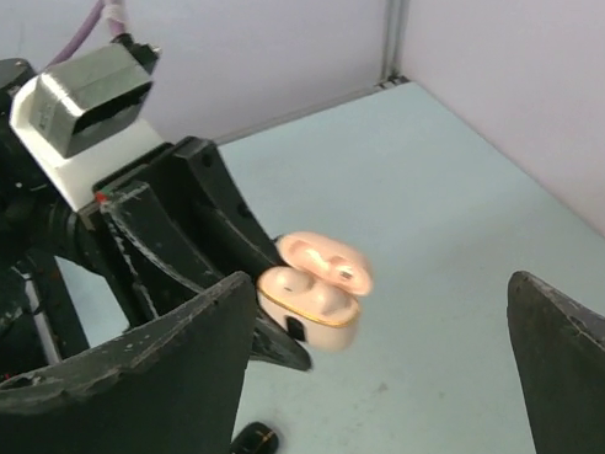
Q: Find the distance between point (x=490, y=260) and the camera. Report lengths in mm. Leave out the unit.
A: 745
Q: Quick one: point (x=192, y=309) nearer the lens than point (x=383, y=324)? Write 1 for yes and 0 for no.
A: 1
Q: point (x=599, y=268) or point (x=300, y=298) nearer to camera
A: point (x=300, y=298)
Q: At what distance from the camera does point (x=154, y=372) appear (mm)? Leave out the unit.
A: 90
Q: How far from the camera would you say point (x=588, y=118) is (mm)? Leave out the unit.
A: 715
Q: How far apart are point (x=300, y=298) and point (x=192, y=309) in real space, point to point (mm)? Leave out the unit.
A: 139
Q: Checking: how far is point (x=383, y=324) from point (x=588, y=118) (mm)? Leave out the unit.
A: 421
